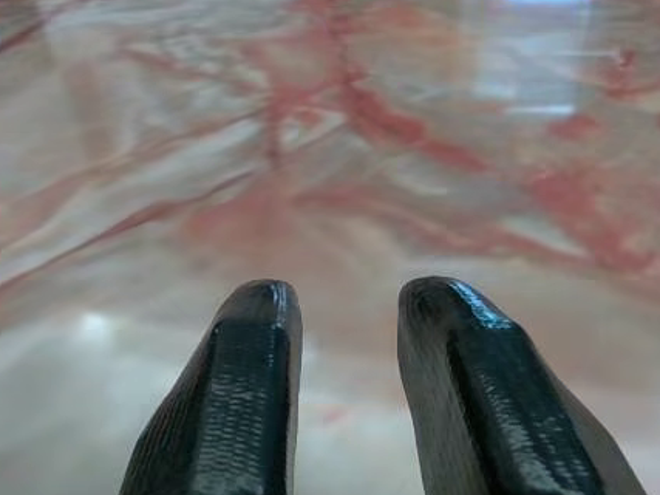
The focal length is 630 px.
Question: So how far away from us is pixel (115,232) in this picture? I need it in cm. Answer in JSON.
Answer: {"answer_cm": 22.7}

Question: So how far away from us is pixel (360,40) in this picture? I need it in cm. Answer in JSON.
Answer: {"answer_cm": 38.2}

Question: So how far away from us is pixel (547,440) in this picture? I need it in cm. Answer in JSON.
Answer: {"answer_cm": 6.3}

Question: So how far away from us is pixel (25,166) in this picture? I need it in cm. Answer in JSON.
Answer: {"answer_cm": 27.7}

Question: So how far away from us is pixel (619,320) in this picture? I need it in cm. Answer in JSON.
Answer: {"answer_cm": 17.6}

